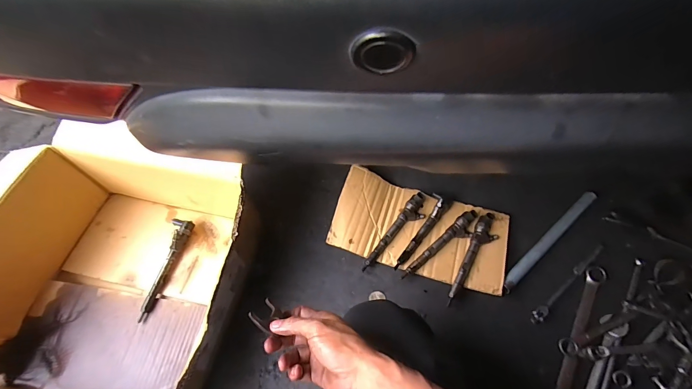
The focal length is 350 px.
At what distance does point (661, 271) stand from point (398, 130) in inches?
34.57

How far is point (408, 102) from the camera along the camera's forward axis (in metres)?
0.16

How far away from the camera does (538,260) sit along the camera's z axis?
0.73m

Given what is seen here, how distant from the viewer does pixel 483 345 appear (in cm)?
67.6

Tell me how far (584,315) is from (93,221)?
1098 millimetres

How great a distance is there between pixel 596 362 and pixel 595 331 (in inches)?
2.36

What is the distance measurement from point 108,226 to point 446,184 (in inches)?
32.27

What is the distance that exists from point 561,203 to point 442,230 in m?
0.33

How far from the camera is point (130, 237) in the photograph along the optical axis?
794 millimetres

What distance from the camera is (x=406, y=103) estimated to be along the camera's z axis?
6.28 inches

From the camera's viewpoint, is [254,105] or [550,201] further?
[550,201]

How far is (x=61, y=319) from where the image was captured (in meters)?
0.70

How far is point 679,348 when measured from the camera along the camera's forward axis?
0.64 m

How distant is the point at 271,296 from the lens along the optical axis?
720 millimetres

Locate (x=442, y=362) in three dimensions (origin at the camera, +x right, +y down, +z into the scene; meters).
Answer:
(0.186, 0.325, 0.665)

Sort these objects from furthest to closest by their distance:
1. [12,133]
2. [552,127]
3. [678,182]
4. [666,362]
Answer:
[12,133]
[678,182]
[666,362]
[552,127]

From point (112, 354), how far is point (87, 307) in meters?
0.12

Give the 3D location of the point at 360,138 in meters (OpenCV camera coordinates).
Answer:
(0.007, -0.028, 0.173)

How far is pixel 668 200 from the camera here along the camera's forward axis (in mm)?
782

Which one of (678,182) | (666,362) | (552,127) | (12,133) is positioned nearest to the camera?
(552,127)

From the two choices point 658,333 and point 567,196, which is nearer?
point 658,333

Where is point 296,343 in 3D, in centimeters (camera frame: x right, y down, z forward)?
(-6.4, 19.2, 44.4)

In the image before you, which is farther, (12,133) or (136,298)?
(12,133)
